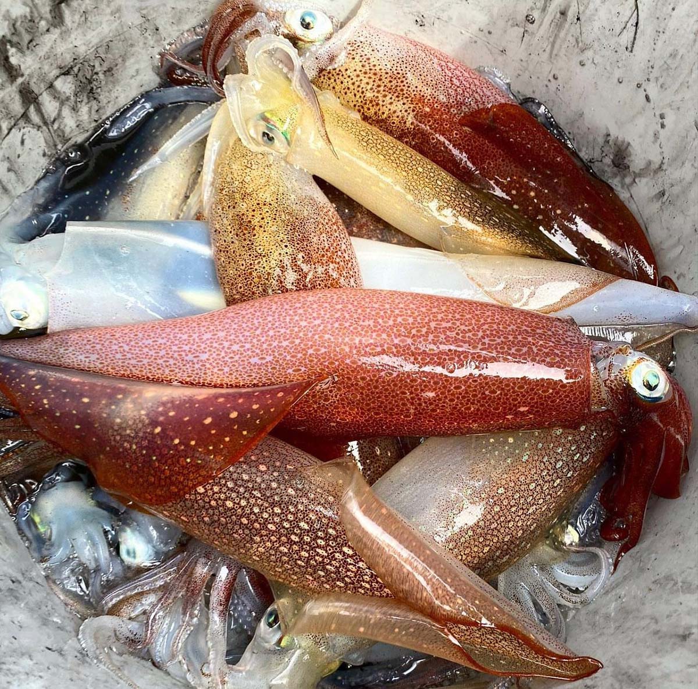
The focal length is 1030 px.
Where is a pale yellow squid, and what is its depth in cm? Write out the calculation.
Position in the image: (367, 159)
Endpoints: (230, 75), (559, 256)
Apparent size = sqrt((559 - 230)^2 + (256 - 75)^2) = 376 px
Real size: about 17.0 cm
Distance = focal length * real size / apparent size = 1030 * 17.0 / 376 = 46.6 cm
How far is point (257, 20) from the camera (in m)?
0.474
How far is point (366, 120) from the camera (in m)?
0.487
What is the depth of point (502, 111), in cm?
47.9
